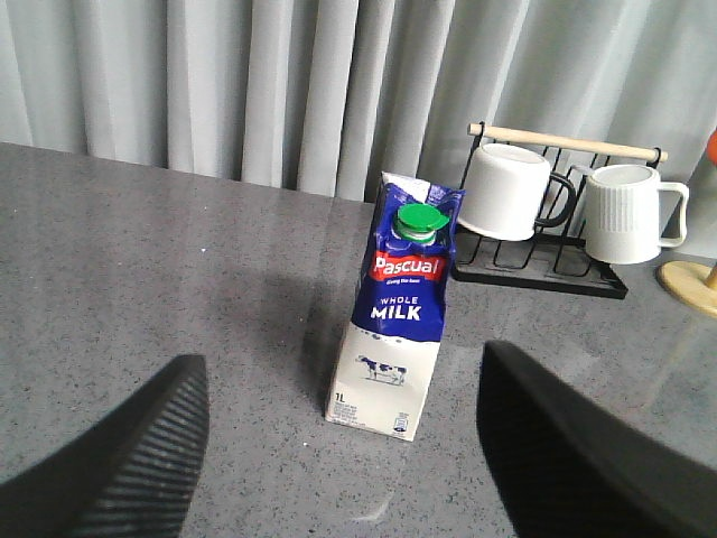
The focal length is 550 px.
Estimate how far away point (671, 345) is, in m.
0.64
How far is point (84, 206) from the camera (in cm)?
67.9
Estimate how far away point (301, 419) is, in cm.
45.3
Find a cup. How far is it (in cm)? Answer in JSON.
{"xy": [621, 191], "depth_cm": 61.9}
